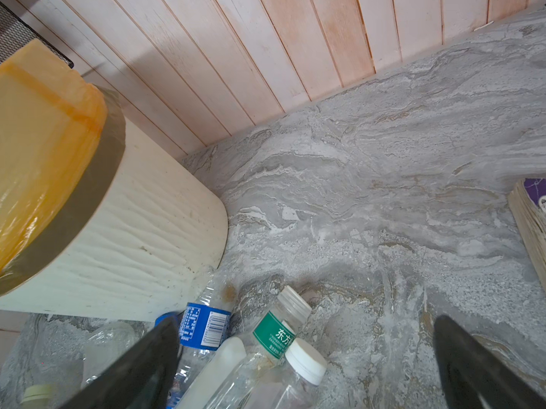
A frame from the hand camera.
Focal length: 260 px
Query: I need the distance from the fingertips to the bottle at column 267, row 342. I need it in m.
Result: around 0.204 m
Query: I need the distance from the fingertips to the yellow-lined bin at column 92, row 229. I need it in m.
Result: around 0.264 m
